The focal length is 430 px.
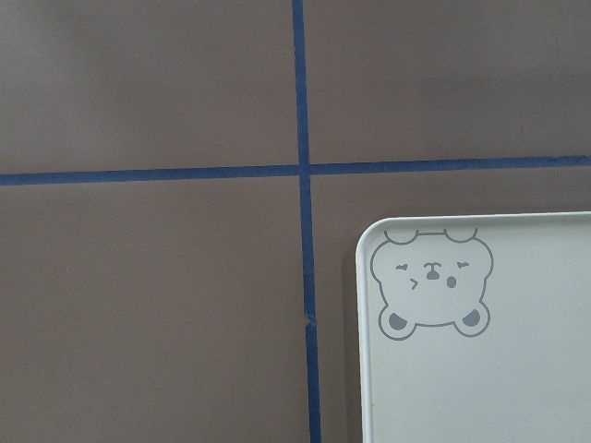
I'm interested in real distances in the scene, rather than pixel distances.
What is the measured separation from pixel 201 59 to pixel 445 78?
0.742 ft

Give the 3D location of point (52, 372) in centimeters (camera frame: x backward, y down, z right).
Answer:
(-37.5, 13.0, -21.4)

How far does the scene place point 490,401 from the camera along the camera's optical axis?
0.387 m

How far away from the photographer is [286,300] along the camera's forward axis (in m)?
0.386

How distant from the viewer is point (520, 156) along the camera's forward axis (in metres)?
0.401

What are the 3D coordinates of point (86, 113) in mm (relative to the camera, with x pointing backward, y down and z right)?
(-386, -100, -189)

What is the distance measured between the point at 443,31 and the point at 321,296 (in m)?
0.272

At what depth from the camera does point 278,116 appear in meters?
0.393

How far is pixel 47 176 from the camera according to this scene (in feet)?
1.256

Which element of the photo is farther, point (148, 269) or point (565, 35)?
point (565, 35)

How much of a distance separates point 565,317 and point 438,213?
6.00 inches

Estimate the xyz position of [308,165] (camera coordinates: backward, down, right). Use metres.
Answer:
(-0.393, -0.053, 0.012)

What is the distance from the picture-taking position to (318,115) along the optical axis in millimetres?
394

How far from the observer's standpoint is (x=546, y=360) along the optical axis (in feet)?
1.286

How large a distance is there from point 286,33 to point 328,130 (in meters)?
0.098

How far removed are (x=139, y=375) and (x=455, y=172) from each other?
33.8 centimetres

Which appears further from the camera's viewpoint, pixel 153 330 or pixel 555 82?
pixel 555 82

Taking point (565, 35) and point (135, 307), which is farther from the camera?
point (565, 35)

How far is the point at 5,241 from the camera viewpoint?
0.379 m

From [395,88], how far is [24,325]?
39.5 centimetres

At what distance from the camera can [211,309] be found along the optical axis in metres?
0.383
